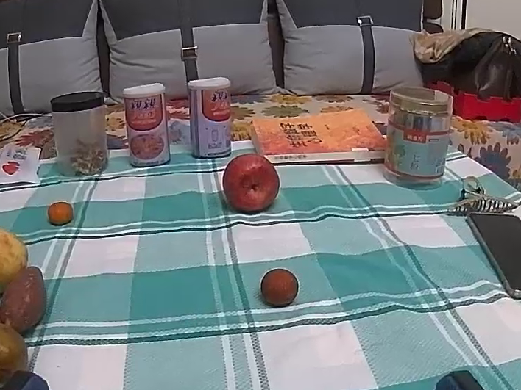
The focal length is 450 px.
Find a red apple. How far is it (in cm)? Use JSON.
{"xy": [251, 184], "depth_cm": 51.8}
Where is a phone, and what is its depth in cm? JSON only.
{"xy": [516, 257], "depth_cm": 42.1}
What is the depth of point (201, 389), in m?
0.305
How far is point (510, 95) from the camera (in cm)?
122.0
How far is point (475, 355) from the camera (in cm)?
31.7
